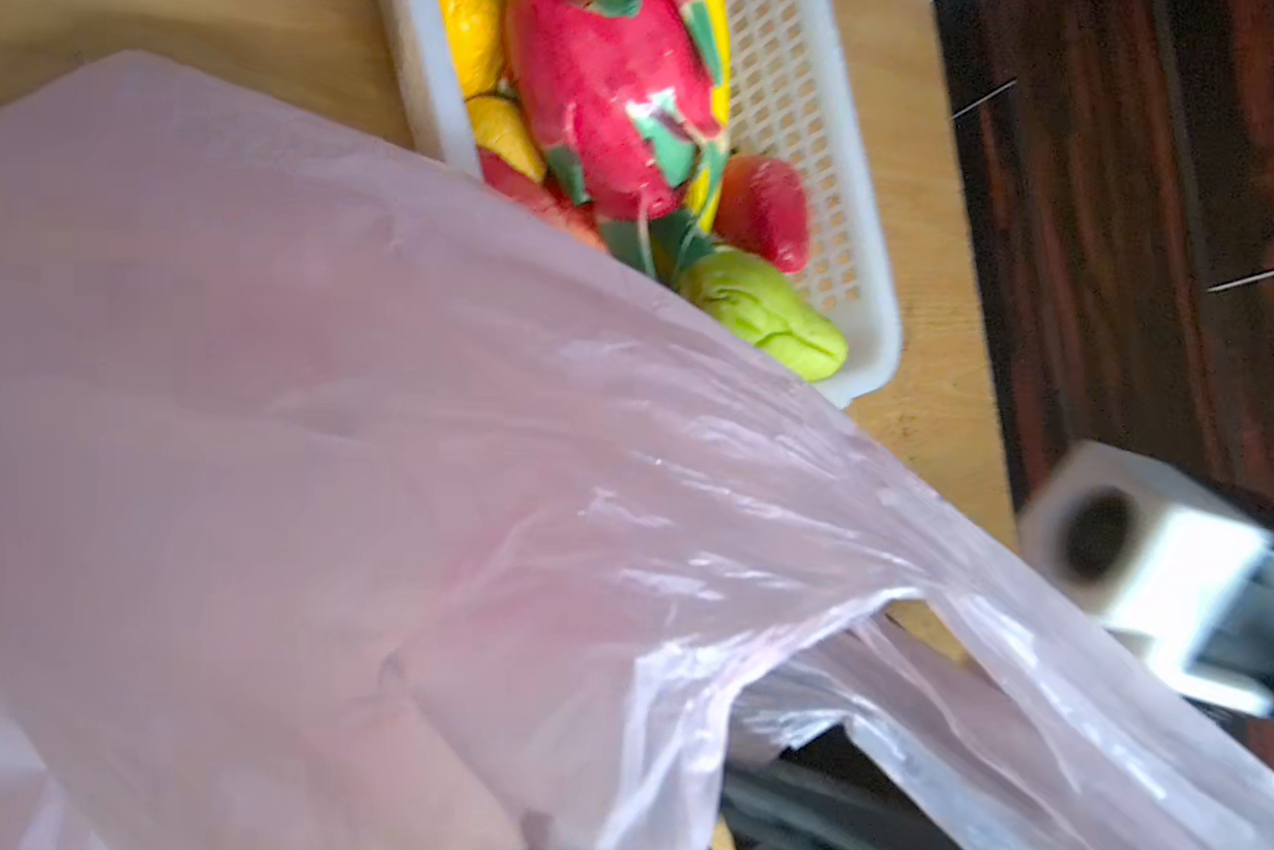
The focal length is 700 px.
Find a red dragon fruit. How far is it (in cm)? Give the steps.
Location: (611, 39)
Edges: (528, 120), (718, 69)
Apparent size = sqrt((718 - 528)**2 + (120 - 69)**2) = 197 px
Actual size ~ 8.6 cm
Distance = focal length * actual size / apparent size = 700 * 8.6 / 197 = 30.6 cm
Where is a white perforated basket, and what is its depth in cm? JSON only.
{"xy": [790, 75], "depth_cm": 41.1}
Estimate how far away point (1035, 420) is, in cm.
66.9
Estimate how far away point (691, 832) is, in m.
0.090
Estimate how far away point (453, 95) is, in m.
0.270
